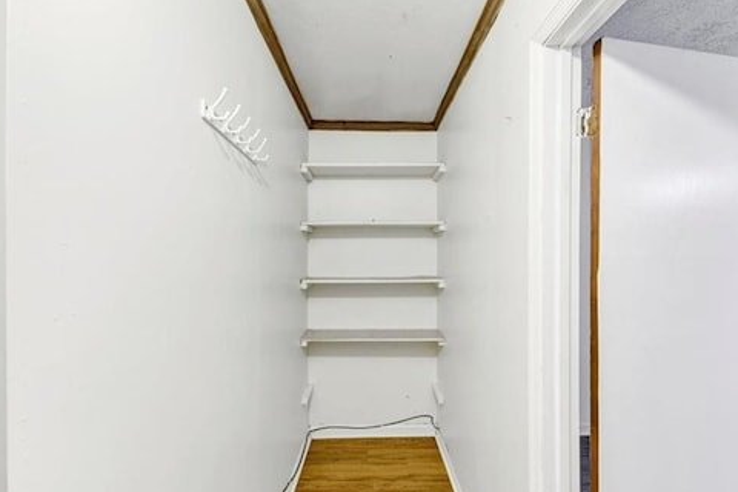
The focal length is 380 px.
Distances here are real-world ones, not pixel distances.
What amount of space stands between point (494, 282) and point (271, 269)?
0.99m

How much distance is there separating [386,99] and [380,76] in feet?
0.97

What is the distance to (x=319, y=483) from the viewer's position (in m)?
2.23

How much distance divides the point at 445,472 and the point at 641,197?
1.98 metres

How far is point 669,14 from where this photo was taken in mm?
1473

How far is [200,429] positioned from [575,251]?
115 cm

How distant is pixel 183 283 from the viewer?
0.98 metres

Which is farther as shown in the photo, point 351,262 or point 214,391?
point 351,262

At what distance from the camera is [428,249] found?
2.84m

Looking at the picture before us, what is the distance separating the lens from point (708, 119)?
1084mm

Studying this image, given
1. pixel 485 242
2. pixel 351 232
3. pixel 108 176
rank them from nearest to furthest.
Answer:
pixel 108 176
pixel 485 242
pixel 351 232

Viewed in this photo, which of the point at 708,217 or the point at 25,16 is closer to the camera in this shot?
the point at 25,16

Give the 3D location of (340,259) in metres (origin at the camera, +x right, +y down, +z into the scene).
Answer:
(-0.20, 0.10, 2.85)

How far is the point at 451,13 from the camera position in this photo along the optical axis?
1564 millimetres

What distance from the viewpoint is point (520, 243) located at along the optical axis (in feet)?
4.03

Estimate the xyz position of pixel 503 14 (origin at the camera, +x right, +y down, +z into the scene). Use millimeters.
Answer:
(498, -848, 1386)

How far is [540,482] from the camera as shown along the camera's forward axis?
3.52 ft

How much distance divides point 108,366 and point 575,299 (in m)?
1.11

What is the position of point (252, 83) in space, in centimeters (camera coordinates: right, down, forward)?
(-44, -63, 151)

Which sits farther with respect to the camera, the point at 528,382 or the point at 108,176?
the point at 528,382

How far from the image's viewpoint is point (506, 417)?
1329 mm

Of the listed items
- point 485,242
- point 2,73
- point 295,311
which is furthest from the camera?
point 295,311

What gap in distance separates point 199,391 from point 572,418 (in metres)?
1.04
